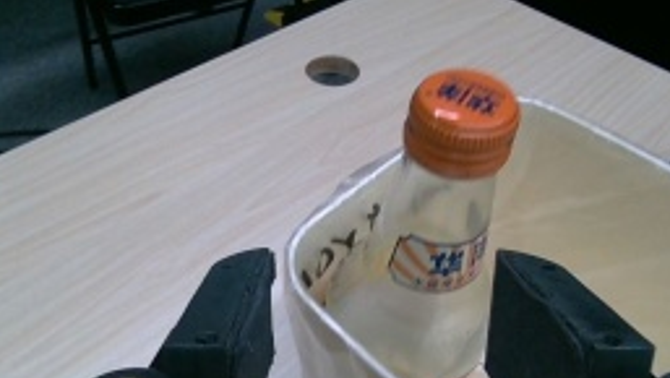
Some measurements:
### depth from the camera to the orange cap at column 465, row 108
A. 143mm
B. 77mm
A.

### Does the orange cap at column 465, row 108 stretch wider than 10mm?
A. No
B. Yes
B.

